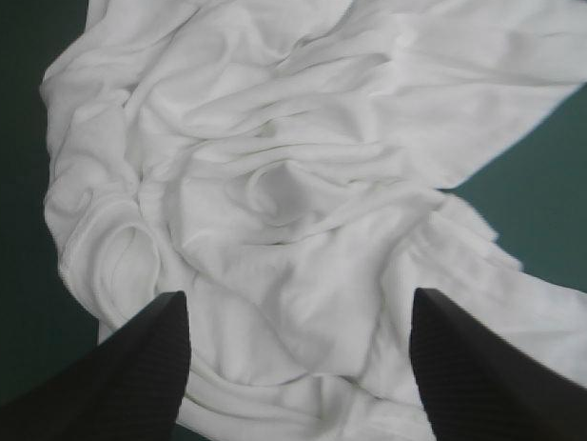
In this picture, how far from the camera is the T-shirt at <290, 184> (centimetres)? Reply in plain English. From where the picture was taken, the T-shirt at <290, 184> is about 27.9 cm away.
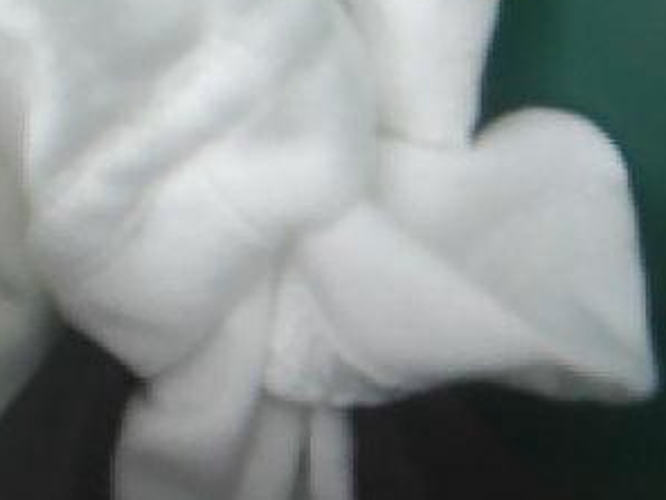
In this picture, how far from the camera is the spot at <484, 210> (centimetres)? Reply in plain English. From where the picture was taken, the spot at <484, 210> is about 9.6 cm away.
